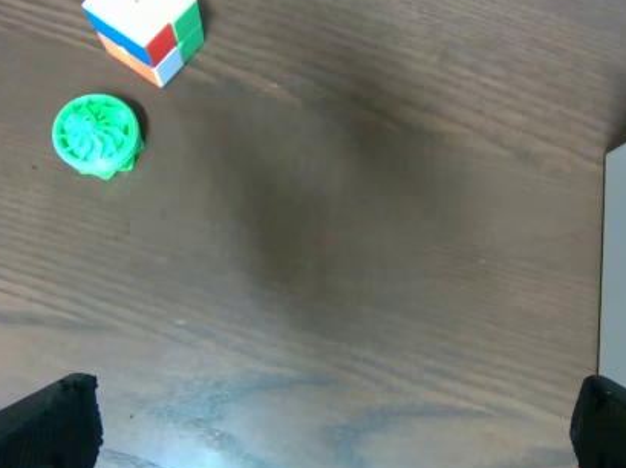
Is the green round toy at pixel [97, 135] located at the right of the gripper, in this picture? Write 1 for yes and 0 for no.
0
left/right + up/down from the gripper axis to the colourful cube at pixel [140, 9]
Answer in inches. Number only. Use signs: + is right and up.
[-4.6, 2.3]
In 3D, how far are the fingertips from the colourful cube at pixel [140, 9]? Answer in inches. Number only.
11.6
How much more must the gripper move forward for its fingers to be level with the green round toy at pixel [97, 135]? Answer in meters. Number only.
0.234
